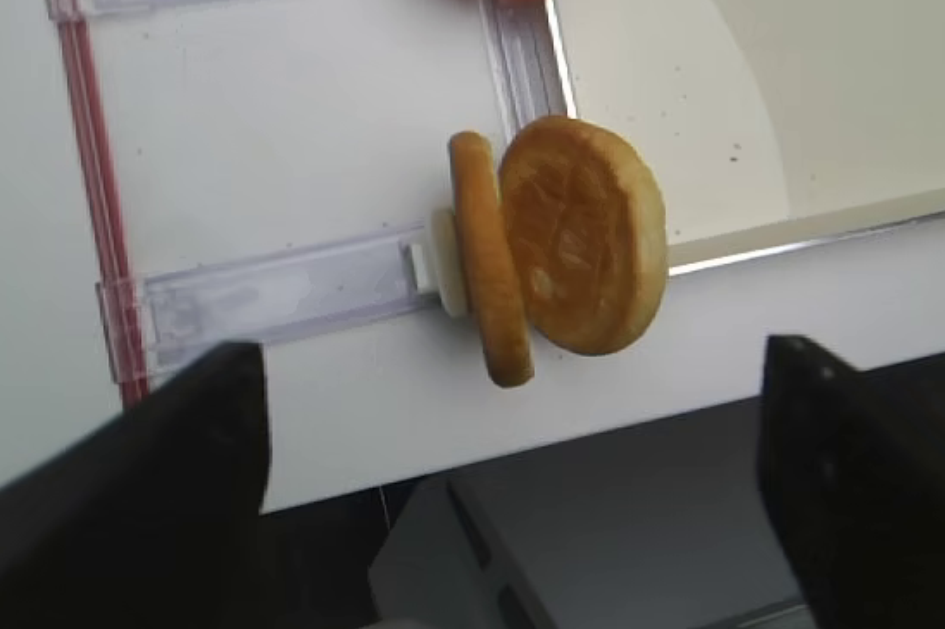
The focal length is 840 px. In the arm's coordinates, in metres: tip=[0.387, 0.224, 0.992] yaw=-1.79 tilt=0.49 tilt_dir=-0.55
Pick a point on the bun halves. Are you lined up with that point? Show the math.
Bun halves: at (559, 245)
Going straight down, the gripper lands at: (409, 321)
Error right in the image ≈ 0.051 m
Error up in the image ≈ 0.030 m
Image right, in the arm's axes = (cos(yaw), sin(yaw)) = (cos(-1.79), sin(-1.79)) = (-0.217, -0.976)
Image up, in the arm's axes = (-sin(yaw), cos(yaw)) = (0.976, -0.217)
Move = error right × image right + error up × image up = 0.051 × (-0.217, -0.976) + 0.030 × (0.976, -0.217) = (0.018, -0.056) m
Goal = tip + move = (0.387, 0.224) + (0.018, -0.056) = (0.405, 0.168) m
Length of the move = √(0.018² + (-0.056)²) = 0.059 m
Lined up (within 0.02 m)? 0.059 ≥ 0.02, so no
